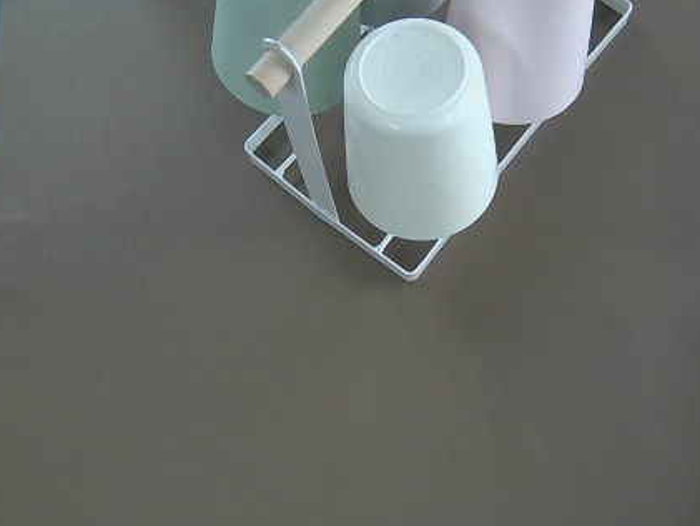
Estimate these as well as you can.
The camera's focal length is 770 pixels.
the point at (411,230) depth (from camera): 14.6 inches
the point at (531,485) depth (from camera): 16.4 inches
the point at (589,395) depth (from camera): 16.9 inches
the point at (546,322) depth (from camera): 17.5 inches
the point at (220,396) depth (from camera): 17.6 inches
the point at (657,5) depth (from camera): 19.7 inches
